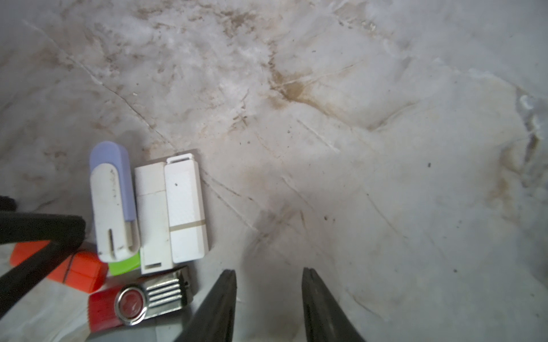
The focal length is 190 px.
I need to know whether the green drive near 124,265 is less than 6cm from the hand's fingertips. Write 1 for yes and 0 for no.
0

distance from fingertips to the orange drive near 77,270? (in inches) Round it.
4in.

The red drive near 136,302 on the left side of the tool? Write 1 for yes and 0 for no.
1

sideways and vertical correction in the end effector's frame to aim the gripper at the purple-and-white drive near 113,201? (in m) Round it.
Left 0.08m and up 0.03m.

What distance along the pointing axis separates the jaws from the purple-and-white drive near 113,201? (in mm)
19mm.

